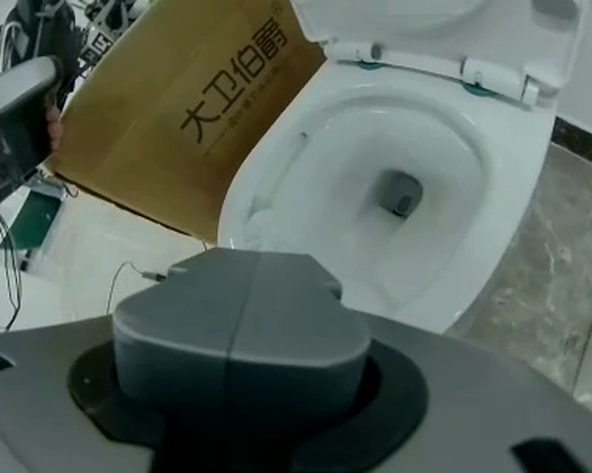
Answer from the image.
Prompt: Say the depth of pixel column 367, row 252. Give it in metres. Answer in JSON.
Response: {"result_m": 0.415}

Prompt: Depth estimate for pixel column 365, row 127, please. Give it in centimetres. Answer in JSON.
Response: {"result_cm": 38.2}

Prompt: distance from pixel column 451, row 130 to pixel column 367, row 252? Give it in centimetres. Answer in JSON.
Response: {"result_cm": 23.1}

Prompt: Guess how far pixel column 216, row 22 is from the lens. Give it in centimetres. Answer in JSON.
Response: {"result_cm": 32.9}

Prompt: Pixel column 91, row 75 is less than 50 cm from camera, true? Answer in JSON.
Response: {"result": true}

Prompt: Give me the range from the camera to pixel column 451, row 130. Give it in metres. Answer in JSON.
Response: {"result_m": 0.288}

